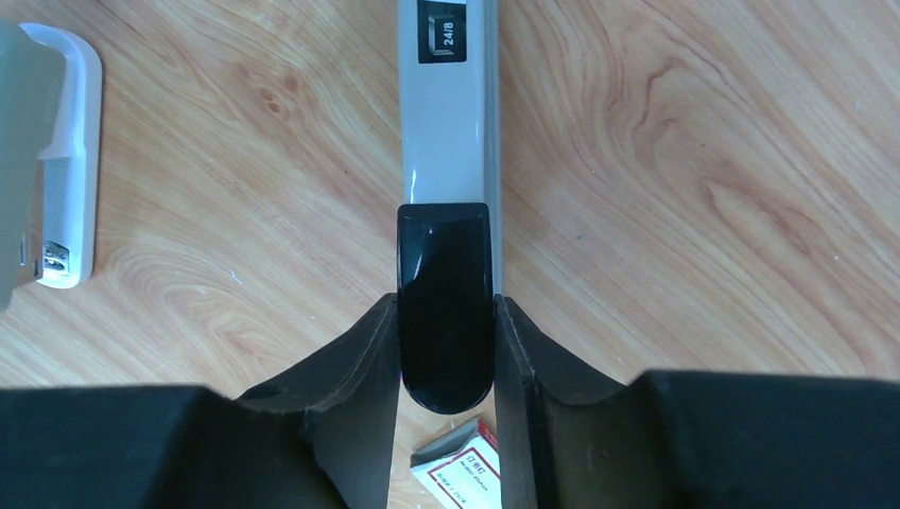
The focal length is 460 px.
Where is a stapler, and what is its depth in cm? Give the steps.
Position in the image: (444, 127)
Edge pixels: (402, 206), (500, 206)
Apparent size = 500 − 402 = 98 px
Physical size ≈ 3.0 cm
Distance from the camera = focal length × physical size / apparent size = 460 × 3.0 / 98 = 14.1 cm
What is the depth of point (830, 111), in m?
0.153
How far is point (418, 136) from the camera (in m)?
0.133
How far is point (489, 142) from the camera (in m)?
0.137
